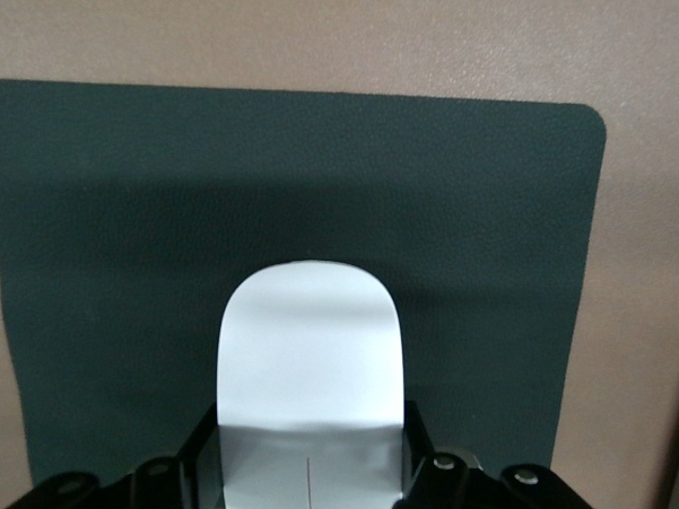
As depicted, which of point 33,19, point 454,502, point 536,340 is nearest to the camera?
point 454,502

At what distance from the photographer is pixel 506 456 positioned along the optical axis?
17.5cm

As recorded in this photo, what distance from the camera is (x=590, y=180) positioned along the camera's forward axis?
0.485 ft

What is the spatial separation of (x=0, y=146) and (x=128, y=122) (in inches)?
1.66

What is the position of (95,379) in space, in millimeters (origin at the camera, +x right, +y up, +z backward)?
(-91, -47, -162)

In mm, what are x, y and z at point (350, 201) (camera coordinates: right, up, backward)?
(4, 18, -148)

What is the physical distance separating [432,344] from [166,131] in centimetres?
11.8

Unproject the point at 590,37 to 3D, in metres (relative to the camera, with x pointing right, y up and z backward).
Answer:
(0.079, 0.068, -0.137)

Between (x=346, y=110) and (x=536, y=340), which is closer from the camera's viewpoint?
(x=346, y=110)

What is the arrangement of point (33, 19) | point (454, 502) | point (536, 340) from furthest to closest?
1. point (536, 340)
2. point (33, 19)
3. point (454, 502)

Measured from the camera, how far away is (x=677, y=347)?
16.4 cm

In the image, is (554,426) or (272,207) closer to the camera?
(272,207)

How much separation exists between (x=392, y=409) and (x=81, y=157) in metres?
0.13

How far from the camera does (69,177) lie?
144 mm

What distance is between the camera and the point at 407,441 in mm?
129

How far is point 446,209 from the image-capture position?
149 mm

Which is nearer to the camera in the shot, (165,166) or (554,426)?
(165,166)

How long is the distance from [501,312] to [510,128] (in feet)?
0.21

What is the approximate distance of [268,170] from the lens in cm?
14.5

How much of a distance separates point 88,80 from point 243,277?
0.08 metres

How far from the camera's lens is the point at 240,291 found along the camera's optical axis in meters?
0.14

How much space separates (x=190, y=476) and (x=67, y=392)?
76mm

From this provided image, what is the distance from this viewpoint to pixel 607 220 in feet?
0.50
